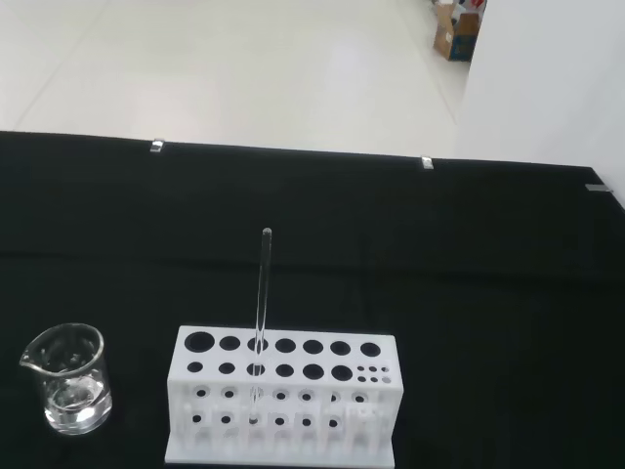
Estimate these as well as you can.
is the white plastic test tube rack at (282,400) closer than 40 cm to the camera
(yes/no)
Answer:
No.
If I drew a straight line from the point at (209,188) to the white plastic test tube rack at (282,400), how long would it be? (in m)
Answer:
About 0.479 m.
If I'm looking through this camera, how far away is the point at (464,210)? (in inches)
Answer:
About 39.5 in.
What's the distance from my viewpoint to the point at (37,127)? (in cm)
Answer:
About 249.1 cm.
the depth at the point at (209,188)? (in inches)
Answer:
About 38.8 in.
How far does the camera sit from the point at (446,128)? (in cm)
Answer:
About 285.2 cm.
